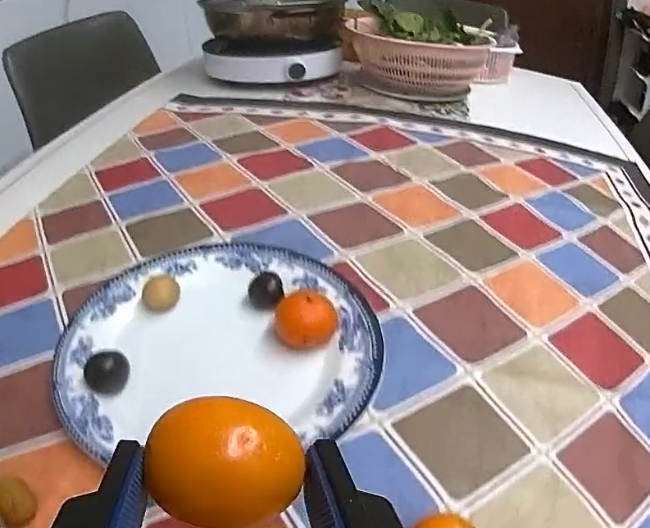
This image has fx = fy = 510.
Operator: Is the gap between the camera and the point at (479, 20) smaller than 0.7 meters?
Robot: No
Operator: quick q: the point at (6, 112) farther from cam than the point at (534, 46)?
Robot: No
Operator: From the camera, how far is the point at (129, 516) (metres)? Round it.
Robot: That's 0.09 meters.
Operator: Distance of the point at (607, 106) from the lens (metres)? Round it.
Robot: Its depth is about 1.98 meters.
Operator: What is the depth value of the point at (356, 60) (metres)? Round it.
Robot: Looks like 0.91 meters.
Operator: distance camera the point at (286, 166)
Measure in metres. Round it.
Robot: I'd estimate 0.56 meters.
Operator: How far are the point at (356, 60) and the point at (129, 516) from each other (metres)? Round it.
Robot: Close to 0.94 meters.
